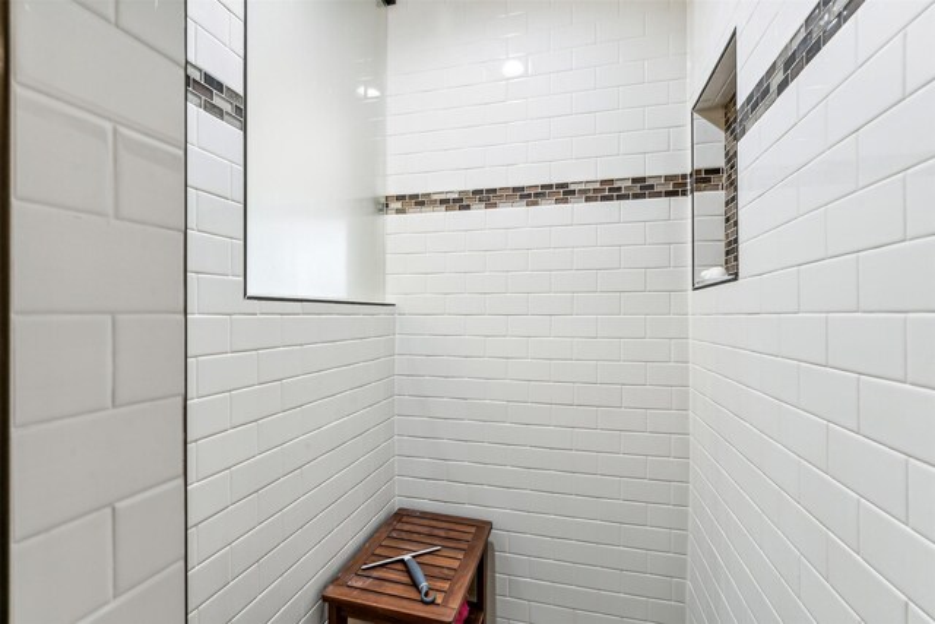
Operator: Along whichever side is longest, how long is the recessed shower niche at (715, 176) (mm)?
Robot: 620
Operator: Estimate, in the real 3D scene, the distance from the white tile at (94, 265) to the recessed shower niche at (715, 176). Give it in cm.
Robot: 132.5
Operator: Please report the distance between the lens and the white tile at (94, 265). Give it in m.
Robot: 0.455
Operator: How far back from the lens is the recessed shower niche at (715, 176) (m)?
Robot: 1.346
